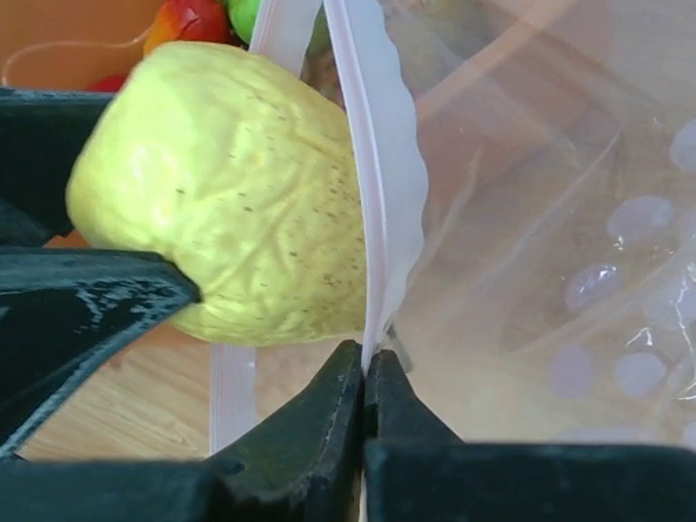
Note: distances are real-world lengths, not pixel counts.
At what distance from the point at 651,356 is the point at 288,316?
267mm

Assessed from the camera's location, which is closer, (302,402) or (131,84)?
(302,402)

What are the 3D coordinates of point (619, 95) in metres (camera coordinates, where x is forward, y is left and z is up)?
(0.349, -0.165, 0.100)

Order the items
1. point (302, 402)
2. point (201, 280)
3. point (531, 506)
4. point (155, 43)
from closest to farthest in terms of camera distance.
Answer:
point (531, 506), point (302, 402), point (201, 280), point (155, 43)

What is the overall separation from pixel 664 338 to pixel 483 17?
0.747ft

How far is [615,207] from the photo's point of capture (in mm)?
340

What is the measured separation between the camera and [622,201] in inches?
13.36

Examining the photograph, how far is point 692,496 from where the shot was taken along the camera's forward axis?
0.030 m

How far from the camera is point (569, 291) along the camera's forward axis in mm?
344

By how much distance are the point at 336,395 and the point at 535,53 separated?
326mm

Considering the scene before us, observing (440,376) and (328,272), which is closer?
(328,272)

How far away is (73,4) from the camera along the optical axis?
42.1 cm

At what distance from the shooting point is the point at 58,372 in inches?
5.37

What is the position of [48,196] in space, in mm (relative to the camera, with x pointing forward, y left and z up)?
(176, 85, 18)

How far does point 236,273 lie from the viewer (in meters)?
0.128

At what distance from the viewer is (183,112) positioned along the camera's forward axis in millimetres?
125

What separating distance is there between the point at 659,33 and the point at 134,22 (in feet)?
1.177

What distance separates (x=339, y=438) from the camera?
88 millimetres

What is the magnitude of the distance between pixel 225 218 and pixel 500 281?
25.8 cm

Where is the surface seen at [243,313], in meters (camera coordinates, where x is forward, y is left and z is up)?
(0.133, 0.023, -0.012)

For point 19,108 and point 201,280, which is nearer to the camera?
point 201,280

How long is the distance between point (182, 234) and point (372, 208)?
0.040m

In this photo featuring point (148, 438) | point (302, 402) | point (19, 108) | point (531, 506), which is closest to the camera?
point (531, 506)
